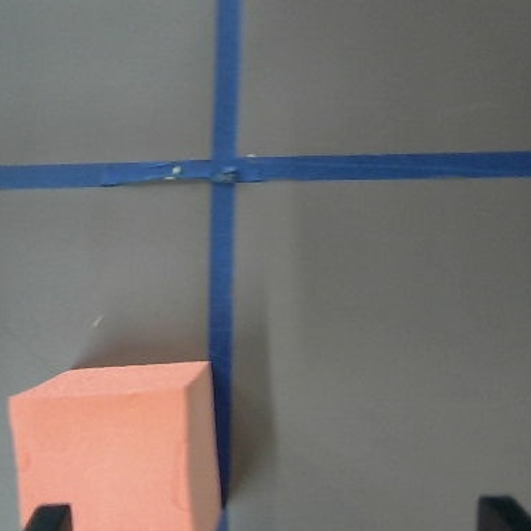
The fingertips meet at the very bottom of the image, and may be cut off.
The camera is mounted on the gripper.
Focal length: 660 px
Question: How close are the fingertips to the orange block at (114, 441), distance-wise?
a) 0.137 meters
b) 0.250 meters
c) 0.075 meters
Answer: c) 0.075 meters

